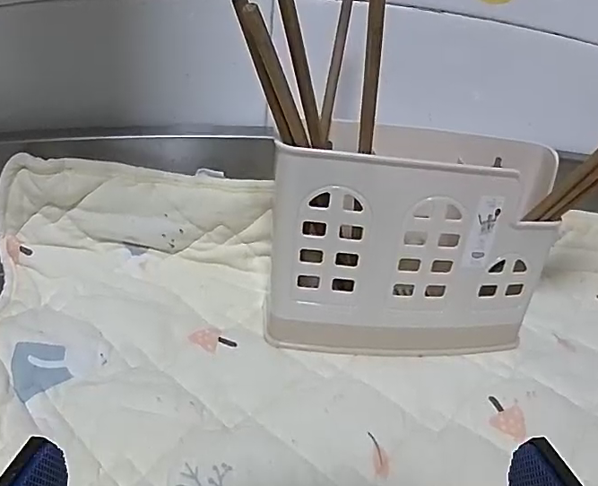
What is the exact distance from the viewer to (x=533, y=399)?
343mm

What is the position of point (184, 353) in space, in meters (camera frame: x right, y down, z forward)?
(-0.076, 0.073, 0.356)

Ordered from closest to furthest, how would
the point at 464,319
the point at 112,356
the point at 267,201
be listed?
the point at 112,356 < the point at 464,319 < the point at 267,201

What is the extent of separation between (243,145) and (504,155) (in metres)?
0.193

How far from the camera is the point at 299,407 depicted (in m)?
0.325

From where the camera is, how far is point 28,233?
402 millimetres

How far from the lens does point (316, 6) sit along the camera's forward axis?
0.398 metres

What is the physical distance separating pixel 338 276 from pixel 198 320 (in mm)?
108

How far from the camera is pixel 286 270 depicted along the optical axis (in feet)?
1.147

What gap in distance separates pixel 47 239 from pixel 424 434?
0.312 metres

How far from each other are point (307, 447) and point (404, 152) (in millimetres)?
204

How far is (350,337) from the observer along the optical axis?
37.0 cm

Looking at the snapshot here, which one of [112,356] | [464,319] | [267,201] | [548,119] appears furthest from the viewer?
[548,119]

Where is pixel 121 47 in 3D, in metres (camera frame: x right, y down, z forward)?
(-0.135, -0.153, 0.393)

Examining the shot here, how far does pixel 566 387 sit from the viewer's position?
35.5cm

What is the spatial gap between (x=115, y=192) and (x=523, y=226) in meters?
0.287

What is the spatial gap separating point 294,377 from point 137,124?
235mm

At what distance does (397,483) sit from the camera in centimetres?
27.8

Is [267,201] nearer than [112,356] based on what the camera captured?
No

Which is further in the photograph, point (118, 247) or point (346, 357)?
point (118, 247)

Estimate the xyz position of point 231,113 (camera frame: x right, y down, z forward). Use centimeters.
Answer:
(-5.3, -10.4, 43.2)

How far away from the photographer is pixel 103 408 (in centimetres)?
30.4

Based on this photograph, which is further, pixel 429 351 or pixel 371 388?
pixel 429 351
